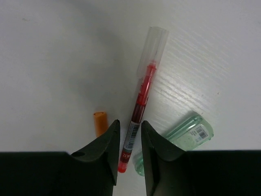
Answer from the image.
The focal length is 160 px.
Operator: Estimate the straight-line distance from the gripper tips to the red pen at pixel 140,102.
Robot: about 2.2 cm
